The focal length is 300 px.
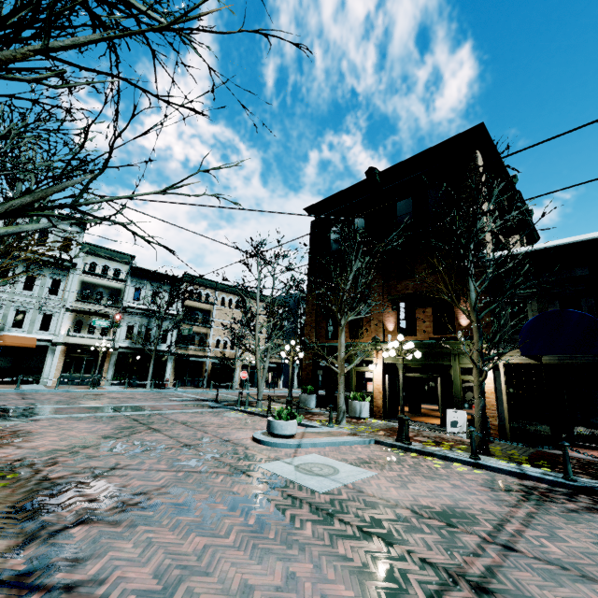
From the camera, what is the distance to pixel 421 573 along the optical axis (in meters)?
3.55

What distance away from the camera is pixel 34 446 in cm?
767

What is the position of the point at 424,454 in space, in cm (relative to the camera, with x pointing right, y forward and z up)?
(385, 916, -476)

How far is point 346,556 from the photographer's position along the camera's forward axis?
380 cm

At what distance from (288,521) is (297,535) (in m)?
0.41

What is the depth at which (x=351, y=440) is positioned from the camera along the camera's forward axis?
9.98 meters

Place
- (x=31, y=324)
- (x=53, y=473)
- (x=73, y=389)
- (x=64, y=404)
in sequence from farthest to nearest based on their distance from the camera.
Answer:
1. (x=31, y=324)
2. (x=73, y=389)
3. (x=64, y=404)
4. (x=53, y=473)

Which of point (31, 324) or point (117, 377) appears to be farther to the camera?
point (117, 377)

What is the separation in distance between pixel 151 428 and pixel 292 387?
3079 centimetres

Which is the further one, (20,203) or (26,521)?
(26,521)

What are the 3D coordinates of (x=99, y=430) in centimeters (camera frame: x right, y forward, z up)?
(-659, 988, -434)

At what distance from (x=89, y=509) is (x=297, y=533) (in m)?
3.21

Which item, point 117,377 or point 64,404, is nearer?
point 64,404

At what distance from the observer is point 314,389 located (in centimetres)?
1877

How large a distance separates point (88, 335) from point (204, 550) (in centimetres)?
2795

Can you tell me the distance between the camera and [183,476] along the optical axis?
20.4ft

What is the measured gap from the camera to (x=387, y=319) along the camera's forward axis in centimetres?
1614

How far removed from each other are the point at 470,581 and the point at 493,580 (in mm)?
299

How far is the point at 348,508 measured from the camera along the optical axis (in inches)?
203

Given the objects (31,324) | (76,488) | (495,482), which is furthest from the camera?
(31,324)

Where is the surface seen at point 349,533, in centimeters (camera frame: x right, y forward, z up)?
(74, 436, -342)

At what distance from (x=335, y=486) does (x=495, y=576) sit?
3.06 metres

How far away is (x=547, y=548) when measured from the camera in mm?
4262
